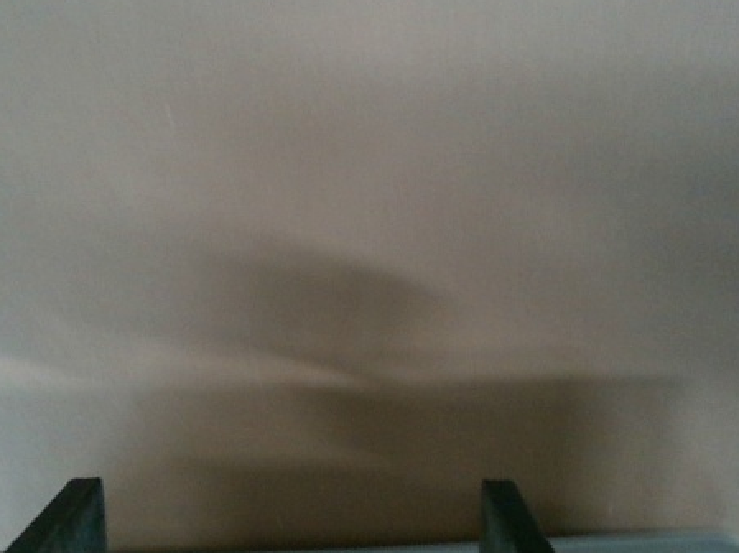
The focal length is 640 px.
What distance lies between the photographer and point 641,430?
0.225m

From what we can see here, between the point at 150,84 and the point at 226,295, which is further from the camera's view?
the point at 226,295

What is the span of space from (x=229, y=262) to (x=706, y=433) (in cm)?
17.3

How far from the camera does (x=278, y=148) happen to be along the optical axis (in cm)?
17.6

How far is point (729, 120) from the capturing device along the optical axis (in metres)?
0.173

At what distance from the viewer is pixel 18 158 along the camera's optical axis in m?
0.176

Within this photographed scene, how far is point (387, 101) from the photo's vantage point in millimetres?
170

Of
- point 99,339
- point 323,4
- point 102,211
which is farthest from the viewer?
point 99,339

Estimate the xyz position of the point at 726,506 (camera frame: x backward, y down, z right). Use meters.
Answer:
(-0.243, 0.085, 0.132)

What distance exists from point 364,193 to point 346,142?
0.016 m

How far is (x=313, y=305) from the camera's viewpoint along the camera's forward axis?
20.0 centimetres

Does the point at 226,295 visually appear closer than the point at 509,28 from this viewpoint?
No

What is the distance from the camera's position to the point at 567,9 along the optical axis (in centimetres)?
16.0

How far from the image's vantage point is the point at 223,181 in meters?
0.181

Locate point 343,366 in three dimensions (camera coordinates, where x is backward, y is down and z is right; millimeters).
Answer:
(-212, 30, -9)

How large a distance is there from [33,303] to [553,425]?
7.05 inches

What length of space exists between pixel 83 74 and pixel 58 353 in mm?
95

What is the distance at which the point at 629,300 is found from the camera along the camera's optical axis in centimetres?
20.0

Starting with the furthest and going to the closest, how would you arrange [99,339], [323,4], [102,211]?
[99,339]
[102,211]
[323,4]

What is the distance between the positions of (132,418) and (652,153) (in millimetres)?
188

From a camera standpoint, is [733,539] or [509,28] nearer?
[509,28]

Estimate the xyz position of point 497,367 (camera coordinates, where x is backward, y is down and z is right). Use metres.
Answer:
(-0.212, 0.030, 0.042)

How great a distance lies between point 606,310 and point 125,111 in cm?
15.4
